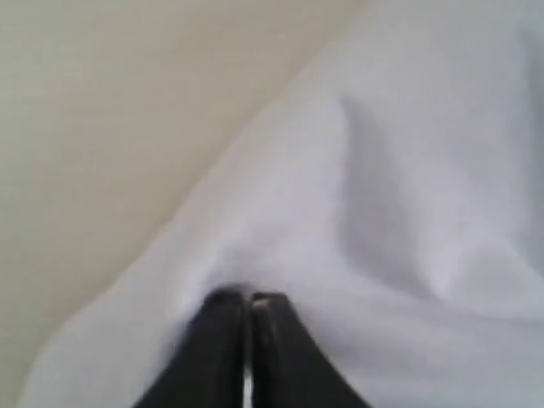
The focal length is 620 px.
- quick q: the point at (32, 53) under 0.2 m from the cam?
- yes
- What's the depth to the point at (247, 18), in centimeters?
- About 14.0 cm.
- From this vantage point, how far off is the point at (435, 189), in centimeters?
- Looks like 13.7 cm.
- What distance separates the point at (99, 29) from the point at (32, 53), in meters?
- The distance is about 0.017 m.
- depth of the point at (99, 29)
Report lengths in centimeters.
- Roughly 14.2 cm.
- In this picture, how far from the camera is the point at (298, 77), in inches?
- 5.5 in.
